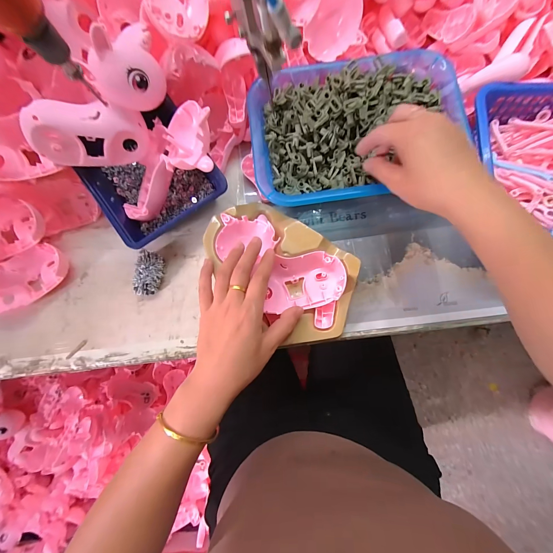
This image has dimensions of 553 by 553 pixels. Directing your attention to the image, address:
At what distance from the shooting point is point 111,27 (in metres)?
0.302

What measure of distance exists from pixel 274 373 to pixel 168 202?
312 millimetres

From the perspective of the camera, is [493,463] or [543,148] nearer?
[543,148]

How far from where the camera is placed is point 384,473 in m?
0.290

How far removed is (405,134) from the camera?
0.236 meters

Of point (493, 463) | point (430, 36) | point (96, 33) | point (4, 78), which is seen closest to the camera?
point (96, 33)

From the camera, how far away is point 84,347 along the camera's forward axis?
34.7 cm

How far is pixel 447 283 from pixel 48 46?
1.459 feet

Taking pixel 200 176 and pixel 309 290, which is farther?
pixel 200 176

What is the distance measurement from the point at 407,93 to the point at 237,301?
314 millimetres

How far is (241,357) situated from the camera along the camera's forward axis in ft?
0.811

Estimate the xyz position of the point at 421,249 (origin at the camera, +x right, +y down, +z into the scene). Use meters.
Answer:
(0.190, -0.036, 0.340)

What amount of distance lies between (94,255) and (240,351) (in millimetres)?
271

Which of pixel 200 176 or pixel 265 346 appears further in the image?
pixel 200 176

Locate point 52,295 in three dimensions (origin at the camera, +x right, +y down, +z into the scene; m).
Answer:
(-0.305, 0.026, 0.352)

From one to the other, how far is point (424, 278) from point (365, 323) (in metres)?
0.097

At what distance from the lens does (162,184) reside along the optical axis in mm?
319

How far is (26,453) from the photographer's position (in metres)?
0.667

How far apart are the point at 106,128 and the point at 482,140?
42.0 centimetres

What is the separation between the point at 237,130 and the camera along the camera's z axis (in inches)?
14.14

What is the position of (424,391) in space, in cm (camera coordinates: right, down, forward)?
(54.4, 42.3, 95.0)

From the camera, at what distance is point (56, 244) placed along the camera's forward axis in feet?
1.208

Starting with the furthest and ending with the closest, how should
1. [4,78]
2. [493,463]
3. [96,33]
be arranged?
1. [493,463]
2. [4,78]
3. [96,33]
